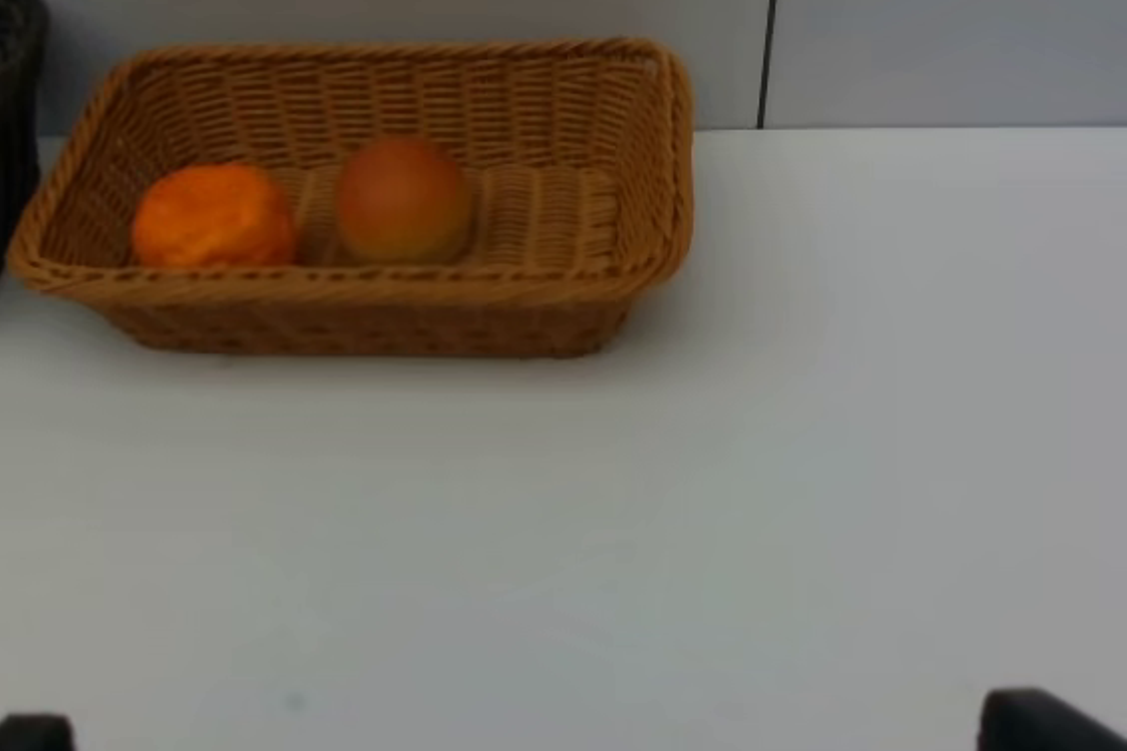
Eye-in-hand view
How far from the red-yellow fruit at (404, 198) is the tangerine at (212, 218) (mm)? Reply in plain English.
Measured point to point, the tangerine at (212, 218) and the red-yellow fruit at (404, 198) are 87 millimetres apart.
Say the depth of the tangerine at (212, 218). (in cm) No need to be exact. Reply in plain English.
Seen from the camera, the tangerine at (212, 218) lies at a depth of 53 centimetres.
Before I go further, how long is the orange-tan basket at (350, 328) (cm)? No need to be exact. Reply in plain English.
Measured end to end, the orange-tan basket at (350, 328) is approximately 29 centimetres.
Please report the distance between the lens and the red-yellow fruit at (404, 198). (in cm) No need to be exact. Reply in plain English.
The range from the camera to the red-yellow fruit at (404, 198) is 55 centimetres.
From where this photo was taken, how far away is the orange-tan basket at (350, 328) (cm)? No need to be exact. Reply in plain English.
The distance between the lens and the orange-tan basket at (350, 328) is 54 centimetres.
